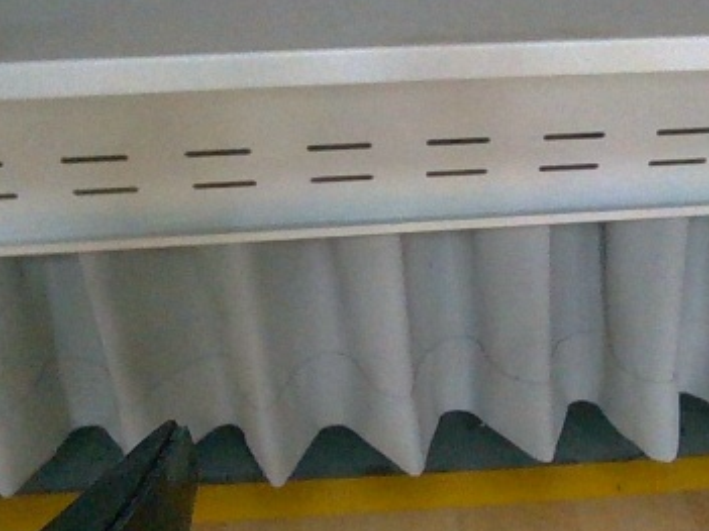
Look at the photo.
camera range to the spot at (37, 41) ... 17.1 in
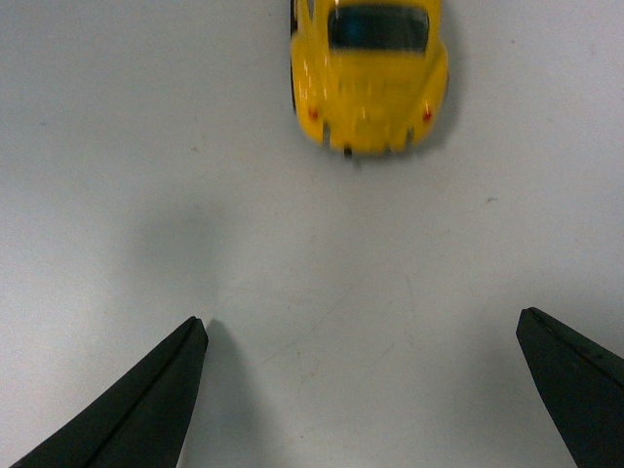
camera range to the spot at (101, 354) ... 3.9 in
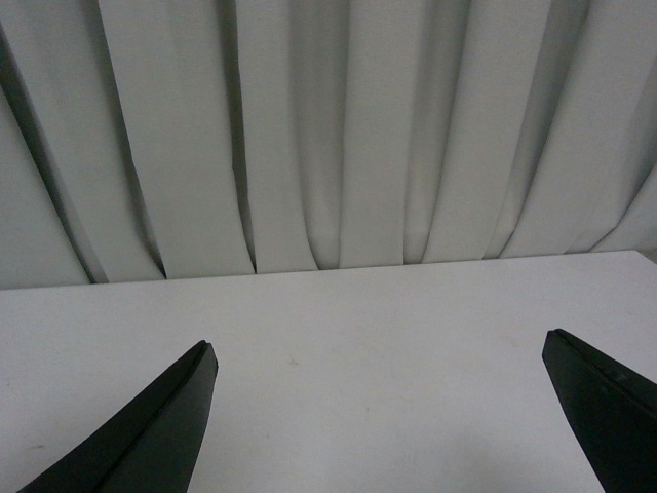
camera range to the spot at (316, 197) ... 21.0 in
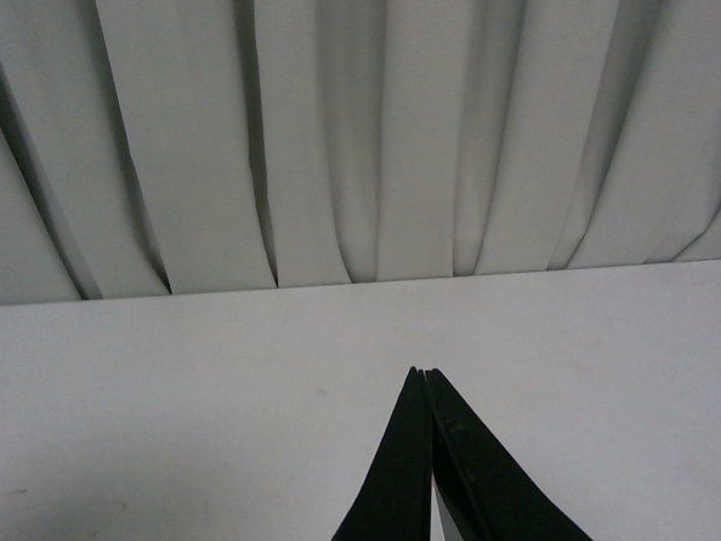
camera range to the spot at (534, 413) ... 16.9 in
